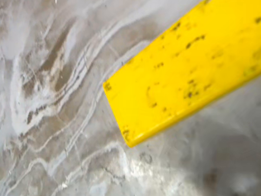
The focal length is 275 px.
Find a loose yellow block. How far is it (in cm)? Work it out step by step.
Pixel: (234, 33)
Edge pixels: (195, 7), (253, 78)
Size in pixels = sqrt((253 - 195)^2 + (78 - 7)^2) = 92 px
True size ≈ 3.0 cm
Depth = focal length * true size / size in pixels = 275 * 3.0 / 92 = 9.0 cm
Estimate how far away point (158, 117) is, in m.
0.106
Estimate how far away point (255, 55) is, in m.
0.085
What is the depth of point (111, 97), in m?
0.121
